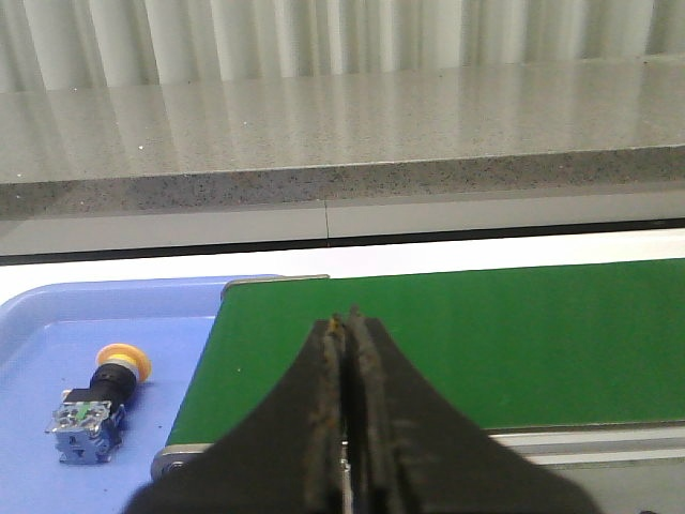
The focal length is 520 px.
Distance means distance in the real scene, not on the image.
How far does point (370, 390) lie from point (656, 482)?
0.836 ft

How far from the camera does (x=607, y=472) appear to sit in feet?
0.853

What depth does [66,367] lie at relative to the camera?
41.9 centimetres

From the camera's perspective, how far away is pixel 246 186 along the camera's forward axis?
553 millimetres

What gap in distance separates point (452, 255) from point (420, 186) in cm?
7.9

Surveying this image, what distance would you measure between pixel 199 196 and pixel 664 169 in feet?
1.587

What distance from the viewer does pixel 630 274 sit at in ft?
1.194

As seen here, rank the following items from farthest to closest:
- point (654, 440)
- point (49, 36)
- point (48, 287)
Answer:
1. point (49, 36)
2. point (48, 287)
3. point (654, 440)

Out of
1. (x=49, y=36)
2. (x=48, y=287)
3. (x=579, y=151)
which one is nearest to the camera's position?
(x=48, y=287)

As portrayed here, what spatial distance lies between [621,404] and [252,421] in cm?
24.2

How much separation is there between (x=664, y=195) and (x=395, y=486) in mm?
608

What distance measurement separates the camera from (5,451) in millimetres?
346

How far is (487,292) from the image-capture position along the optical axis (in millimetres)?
355

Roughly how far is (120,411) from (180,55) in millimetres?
828

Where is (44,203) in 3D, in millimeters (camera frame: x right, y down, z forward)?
(-317, -31, 562)

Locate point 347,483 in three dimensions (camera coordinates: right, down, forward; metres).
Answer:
(0.001, 0.050, 0.105)

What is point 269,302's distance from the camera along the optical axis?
0.362 m

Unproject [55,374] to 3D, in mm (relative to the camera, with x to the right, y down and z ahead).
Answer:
(-224, 110, 412)

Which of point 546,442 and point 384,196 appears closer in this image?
point 546,442

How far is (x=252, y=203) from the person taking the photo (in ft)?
1.847

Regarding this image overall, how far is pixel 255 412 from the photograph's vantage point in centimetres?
7.8

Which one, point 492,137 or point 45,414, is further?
point 492,137

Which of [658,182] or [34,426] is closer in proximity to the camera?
[34,426]
